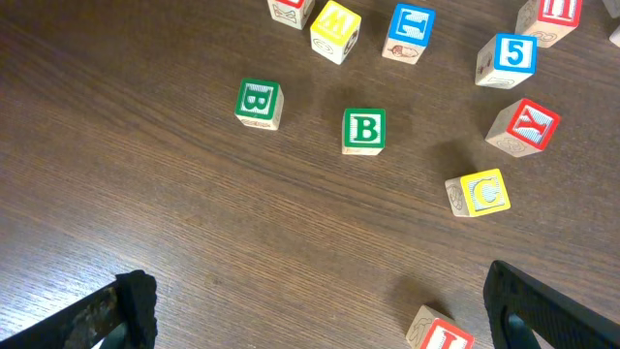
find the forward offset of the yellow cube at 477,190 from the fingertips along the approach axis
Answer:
126mm
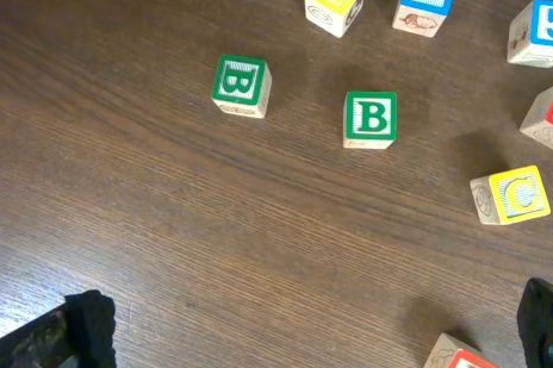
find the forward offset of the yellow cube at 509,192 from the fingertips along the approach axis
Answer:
126mm
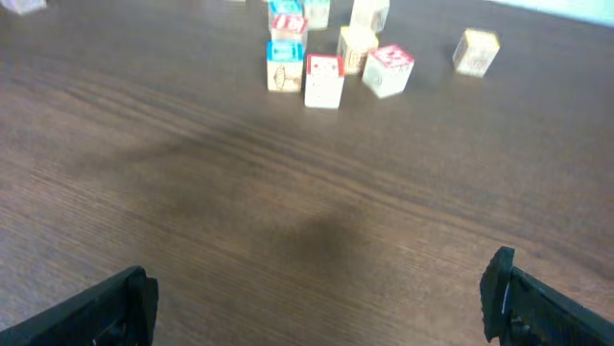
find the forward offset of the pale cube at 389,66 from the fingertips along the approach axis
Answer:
209mm
